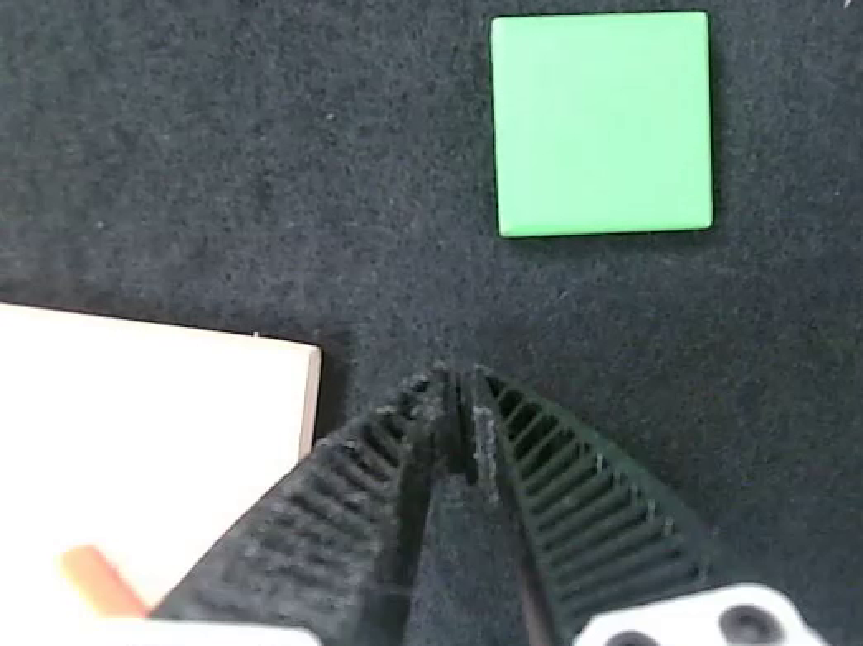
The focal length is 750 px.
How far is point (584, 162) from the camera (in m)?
0.125
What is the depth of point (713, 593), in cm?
8.1
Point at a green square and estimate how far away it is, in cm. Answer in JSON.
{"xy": [604, 124], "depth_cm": 12.5}
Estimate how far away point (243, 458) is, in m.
0.132
